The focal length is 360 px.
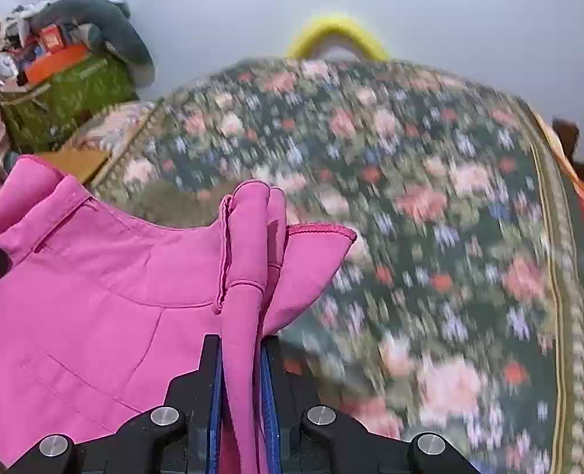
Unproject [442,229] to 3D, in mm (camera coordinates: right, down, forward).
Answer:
(170, -11, 377)

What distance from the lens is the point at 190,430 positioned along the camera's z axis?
0.070m

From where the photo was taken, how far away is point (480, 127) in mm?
443

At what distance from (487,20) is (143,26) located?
56.26 inches

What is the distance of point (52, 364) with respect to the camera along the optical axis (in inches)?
5.38

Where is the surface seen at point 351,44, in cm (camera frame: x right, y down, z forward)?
(24.8, -72.7, 120.8)

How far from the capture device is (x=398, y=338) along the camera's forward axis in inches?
11.32

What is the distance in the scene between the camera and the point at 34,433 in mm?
111

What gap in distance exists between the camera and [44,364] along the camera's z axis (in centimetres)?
13.6

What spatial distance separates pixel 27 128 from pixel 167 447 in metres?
1.833

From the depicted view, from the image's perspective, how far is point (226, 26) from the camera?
1.274 metres

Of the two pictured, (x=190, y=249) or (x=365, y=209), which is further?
(x=365, y=209)

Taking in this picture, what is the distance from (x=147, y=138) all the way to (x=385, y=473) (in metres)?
0.671

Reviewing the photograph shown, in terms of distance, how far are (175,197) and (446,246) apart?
0.369 metres

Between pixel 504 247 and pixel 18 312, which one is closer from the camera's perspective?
pixel 18 312

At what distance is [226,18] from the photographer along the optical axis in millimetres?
1250

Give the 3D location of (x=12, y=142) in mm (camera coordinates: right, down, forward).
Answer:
(-1372, -515, 1350)

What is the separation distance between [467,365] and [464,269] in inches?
4.50

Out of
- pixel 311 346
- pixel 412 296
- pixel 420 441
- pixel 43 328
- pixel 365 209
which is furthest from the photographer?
pixel 365 209

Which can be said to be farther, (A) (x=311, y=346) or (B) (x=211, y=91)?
(B) (x=211, y=91)

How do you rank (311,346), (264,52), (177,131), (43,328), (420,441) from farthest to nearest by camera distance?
(264,52), (177,131), (311,346), (43,328), (420,441)

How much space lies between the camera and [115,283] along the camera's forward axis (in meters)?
0.173

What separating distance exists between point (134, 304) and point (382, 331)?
209mm
